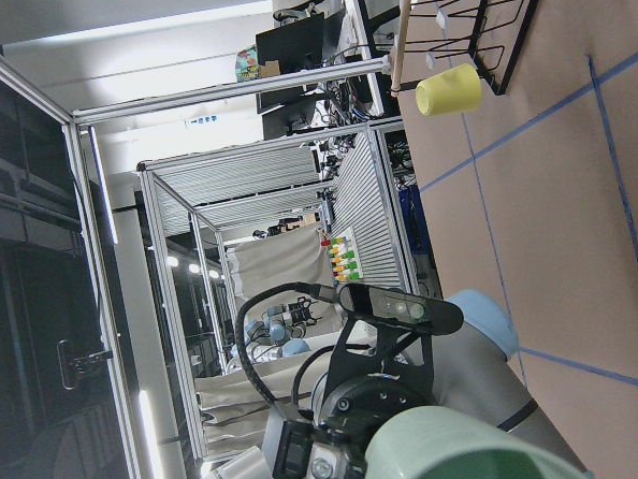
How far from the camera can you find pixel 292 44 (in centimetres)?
228.2

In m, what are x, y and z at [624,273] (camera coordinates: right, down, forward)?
(0.404, 0.045, 0.658)

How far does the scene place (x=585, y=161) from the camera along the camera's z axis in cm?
68.9

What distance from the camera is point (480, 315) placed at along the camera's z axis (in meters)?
0.424

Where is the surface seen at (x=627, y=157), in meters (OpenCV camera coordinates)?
(0.377, -0.100, 0.608)

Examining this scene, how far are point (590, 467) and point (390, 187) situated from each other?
142.5cm

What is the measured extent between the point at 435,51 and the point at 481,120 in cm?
24.1

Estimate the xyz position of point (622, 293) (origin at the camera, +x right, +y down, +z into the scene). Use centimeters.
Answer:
(40.9, 7.3, 67.0)

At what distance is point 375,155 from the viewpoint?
211.5 cm

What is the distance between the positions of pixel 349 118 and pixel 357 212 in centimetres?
54.1

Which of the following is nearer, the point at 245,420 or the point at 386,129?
the point at 245,420

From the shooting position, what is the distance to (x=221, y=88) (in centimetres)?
138.4

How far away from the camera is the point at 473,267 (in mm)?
1162

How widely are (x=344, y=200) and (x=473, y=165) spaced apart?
1.891m

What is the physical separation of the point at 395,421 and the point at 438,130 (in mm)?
1041

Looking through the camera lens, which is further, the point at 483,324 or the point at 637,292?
the point at 637,292

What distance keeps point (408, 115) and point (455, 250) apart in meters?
0.413

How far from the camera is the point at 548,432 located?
379mm

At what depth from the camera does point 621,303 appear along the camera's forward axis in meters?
0.677

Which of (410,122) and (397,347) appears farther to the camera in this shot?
(410,122)

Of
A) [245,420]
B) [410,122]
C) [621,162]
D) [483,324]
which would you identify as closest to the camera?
[483,324]

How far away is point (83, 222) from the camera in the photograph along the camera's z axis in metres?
1.307

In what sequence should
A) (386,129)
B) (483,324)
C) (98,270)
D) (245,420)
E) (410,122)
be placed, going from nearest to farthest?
1. (483,324)
2. (98,270)
3. (410,122)
4. (245,420)
5. (386,129)
